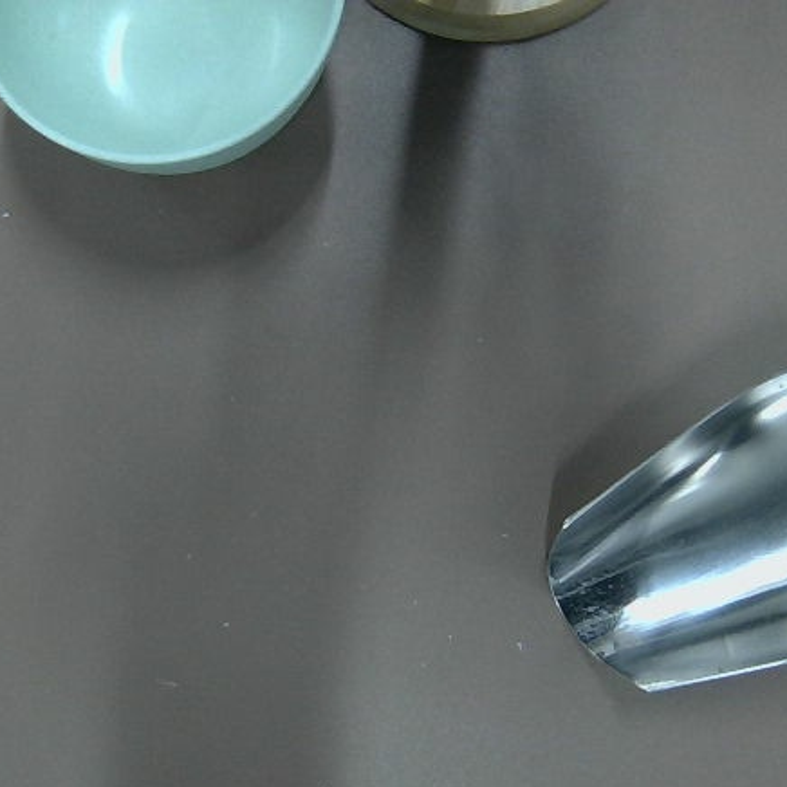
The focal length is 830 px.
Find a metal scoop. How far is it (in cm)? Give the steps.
Position in the image: (755, 533)
Edges: (720, 407), (775, 666)
Span in pixels = sqrt((775 - 720)**2 + (666 - 407)**2) = 265 px
Real span ~ 9.6 cm
Distance from the camera = focal length * real span / span in pixels = 830 * 9.6 / 265 = 30.1 cm
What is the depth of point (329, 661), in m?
0.327
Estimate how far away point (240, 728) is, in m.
0.326
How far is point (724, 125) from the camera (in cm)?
33.3
